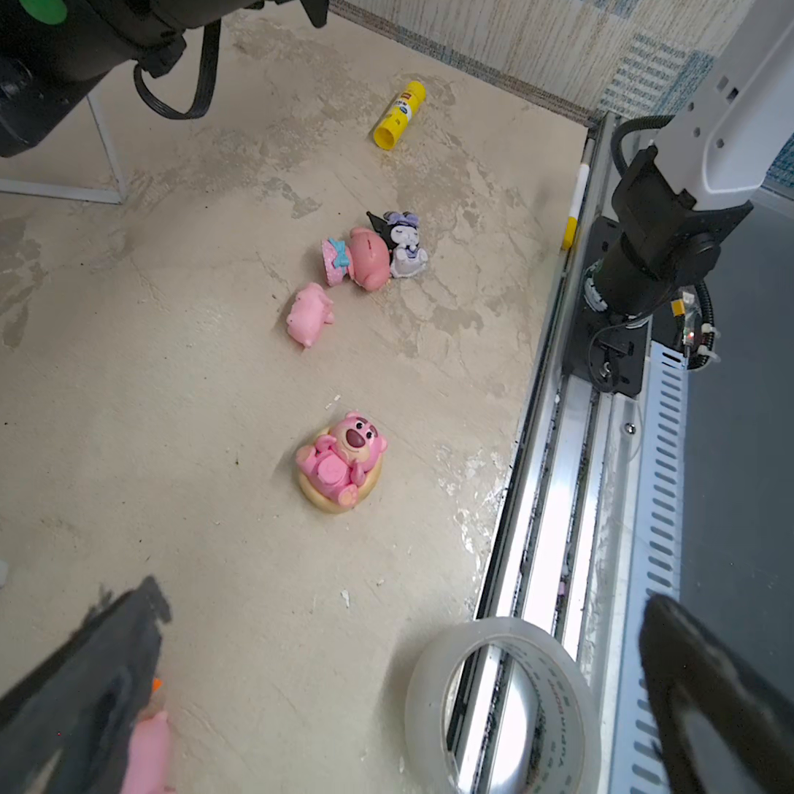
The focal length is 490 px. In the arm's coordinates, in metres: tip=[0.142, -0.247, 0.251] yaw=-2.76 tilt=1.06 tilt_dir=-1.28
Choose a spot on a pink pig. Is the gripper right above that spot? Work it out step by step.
Pink pig: pixel (148, 752)
Going straight down, the gripper lands at: (330, 669)
Offset right in the picture ≈ -0.089 m
Offset up in the picture ≈ -0.033 m
Picture right, in the arm's axes = (cos(yaw), sin(yaw)) = (cos(-2.76), sin(-2.76)) = (-0.928, -0.372)
Picture up, in the arm's axes = (-sin(yaw), cos(yaw)) = (0.372, -0.928)
Move = offset right * picture right + offset up * picture up = -0.089 * (-0.928, -0.372) + (-0.033) * (0.372, -0.928) = (0.070, 0.064) m
Target = tip + move = (0.142, -0.247) + (0.070, 0.064) = (0.212, -0.183) m
Distance to move = sqrt(0.070^2 + 0.064^2) = 0.095 m
Lined up (within 0.02 m)? 0.095 >= 0.02, so no
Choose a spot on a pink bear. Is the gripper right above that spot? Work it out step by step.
Pink bear: pixel (341, 460)
Going straight down, the gripper lands at: (330, 669)
Offset right in the picture ≈ -0.002 m
Offset up in the picture ≈ 0.107 m
Picture right, in the arm's axes = (cos(yaw), sin(yaw)) = (cos(-2.76), sin(-2.76)) = (-0.928, -0.372)
Picture up, in the arm's axes = (-sin(yaw), cos(yaw)) = (0.372, -0.928)
Move = offset right * picture right + offset up * picture up = -0.002 * (-0.928, -0.372) + 0.107 * (0.372, -0.928) = (0.042, -0.099) m
Target = tip + move = (0.142, -0.247) + (0.042, -0.099) = (0.184, -0.346) m
Distance to move = sqrt(0.042^2 + (-0.099)^2) = 0.108 m
Lined up (within 0.02 m)? 0.108 >= 0.02, so no
